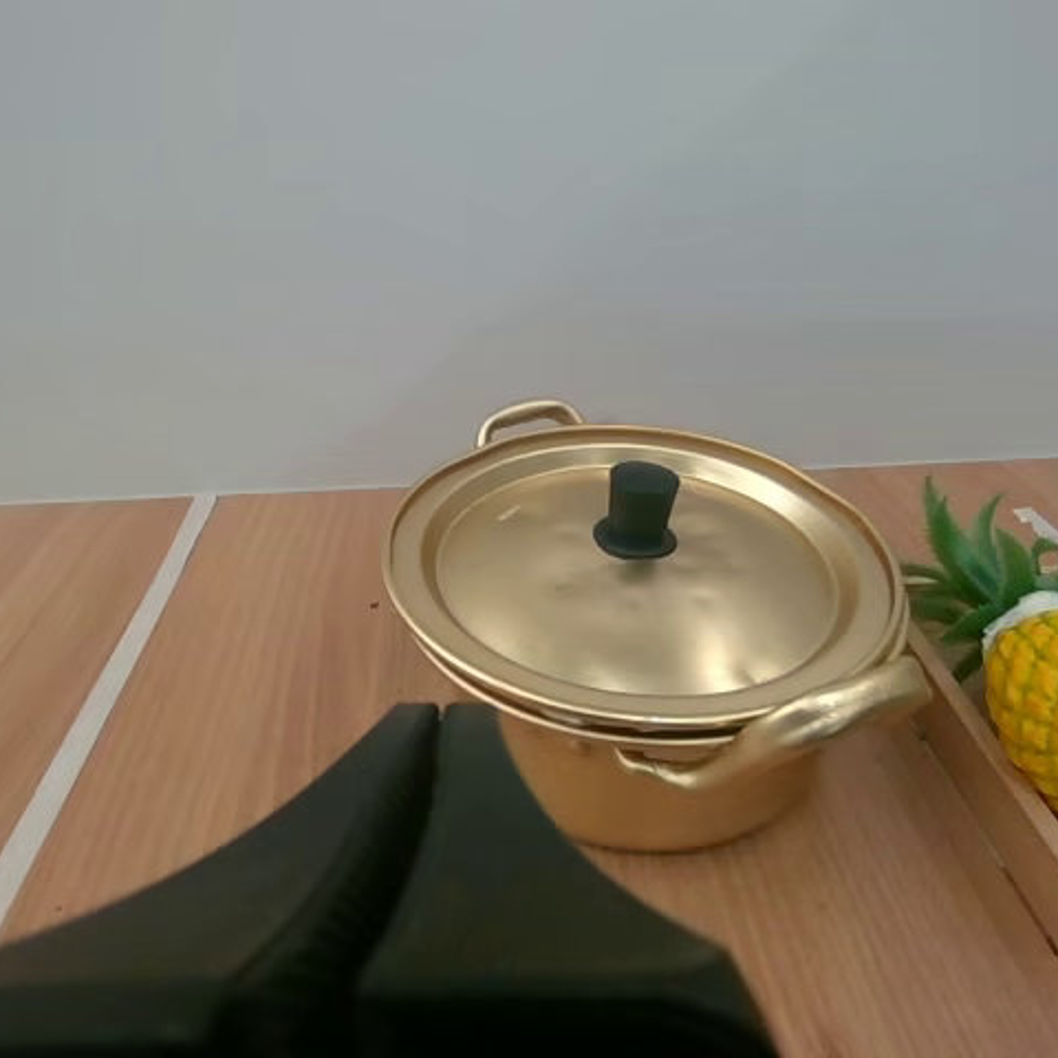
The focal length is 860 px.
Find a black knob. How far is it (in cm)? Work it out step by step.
Position in the image: (642, 508)
Endpoints: (633, 559), (640, 460)
Apparent size = √((640 − 633)² + (559 − 460)²) = 99 px
Actual size ≈ 3.3 cm
Distance from the camera = focal length × actual size ÷ apparent size = 860 × 3.3 ÷ 99 = 28.7 cm
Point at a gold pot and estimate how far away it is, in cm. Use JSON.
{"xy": [631, 805], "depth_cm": 25.2}
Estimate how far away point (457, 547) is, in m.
0.30
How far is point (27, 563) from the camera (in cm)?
43.0
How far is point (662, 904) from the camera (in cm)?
25.8
